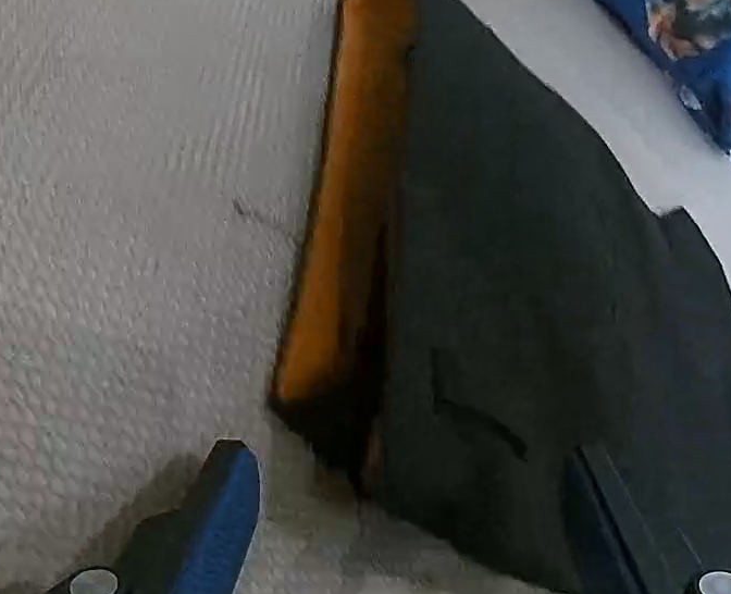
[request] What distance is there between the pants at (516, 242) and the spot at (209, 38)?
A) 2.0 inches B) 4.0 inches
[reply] B
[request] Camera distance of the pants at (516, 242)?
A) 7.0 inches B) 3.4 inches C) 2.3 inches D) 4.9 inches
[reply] A
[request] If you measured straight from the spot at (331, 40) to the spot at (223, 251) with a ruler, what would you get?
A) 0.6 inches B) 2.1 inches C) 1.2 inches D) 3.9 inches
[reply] D
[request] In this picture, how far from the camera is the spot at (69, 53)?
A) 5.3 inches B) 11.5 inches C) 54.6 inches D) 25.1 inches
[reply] A
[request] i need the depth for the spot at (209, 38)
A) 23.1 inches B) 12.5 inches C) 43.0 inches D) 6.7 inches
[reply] D
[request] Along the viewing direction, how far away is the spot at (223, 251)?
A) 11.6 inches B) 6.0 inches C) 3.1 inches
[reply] B
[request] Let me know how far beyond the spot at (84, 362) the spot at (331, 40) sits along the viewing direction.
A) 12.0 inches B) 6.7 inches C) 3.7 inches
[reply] C
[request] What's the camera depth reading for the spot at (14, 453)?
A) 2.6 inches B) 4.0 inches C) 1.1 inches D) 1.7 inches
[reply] B
